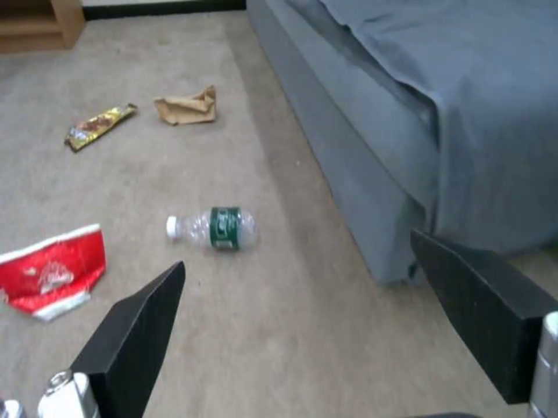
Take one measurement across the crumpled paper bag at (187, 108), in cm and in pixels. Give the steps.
Real span ≈ 16.7 cm
Edges: (159, 116), (215, 102)
Apparent span = √((215 - 159)² + (116 - 102)²) = 58 px
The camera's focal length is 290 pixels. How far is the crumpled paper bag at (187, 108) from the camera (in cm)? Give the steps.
Distance from the camera = focal length · real span / apparent span = 290 · 16.7 / 58 = 83.5 cm
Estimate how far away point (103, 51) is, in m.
1.165
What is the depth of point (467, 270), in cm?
9.3
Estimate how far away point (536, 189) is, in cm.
37.2
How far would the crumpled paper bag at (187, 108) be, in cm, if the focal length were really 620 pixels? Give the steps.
Distance from the camera = focal length · real span / apparent span = 620 · 16.7 / 58 = 178.5 cm
